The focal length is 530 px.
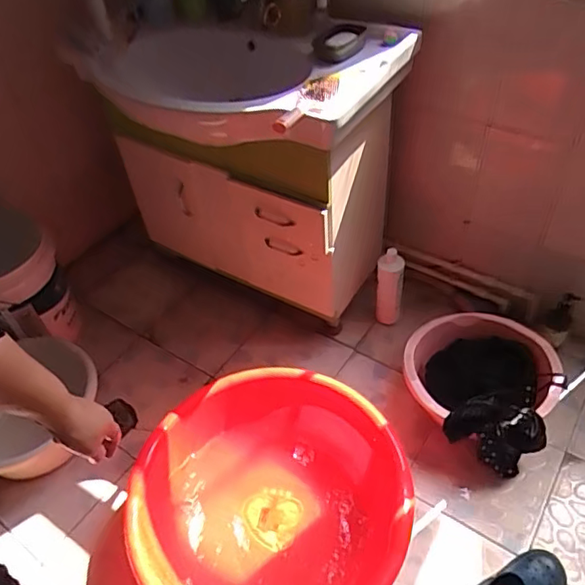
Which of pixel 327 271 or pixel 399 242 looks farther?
pixel 399 242

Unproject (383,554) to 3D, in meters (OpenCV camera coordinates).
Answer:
(0.175, 0.504, 1.019)

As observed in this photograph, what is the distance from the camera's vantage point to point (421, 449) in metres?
1.382

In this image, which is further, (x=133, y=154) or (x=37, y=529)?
(x=133, y=154)

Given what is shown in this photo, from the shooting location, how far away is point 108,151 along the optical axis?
1523mm

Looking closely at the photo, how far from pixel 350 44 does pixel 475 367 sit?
844mm

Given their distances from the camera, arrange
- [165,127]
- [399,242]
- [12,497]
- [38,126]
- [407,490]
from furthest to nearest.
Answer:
[399,242] → [38,126] → [12,497] → [165,127] → [407,490]

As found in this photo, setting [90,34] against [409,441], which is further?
[409,441]

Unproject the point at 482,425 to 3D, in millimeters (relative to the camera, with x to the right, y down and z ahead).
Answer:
(429, 301, 1199)

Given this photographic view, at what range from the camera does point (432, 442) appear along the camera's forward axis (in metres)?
1.357

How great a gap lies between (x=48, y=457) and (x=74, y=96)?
0.925m

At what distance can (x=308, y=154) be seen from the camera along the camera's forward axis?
1.090 meters

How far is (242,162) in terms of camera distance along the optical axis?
4.096ft

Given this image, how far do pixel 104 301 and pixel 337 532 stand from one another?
3.391ft

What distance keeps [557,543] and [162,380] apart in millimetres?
1087

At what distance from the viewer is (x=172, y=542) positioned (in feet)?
3.786

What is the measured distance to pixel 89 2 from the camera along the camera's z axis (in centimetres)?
126.8

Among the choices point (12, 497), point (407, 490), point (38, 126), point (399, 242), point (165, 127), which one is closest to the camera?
point (407, 490)

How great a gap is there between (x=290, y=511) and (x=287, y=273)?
60.2 cm

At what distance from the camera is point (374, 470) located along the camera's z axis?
1180mm

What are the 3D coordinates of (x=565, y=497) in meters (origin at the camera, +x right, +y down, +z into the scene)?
(0.646, 0.485, 1.254)

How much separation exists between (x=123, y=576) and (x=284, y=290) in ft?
2.668

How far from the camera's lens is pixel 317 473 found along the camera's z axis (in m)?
1.293
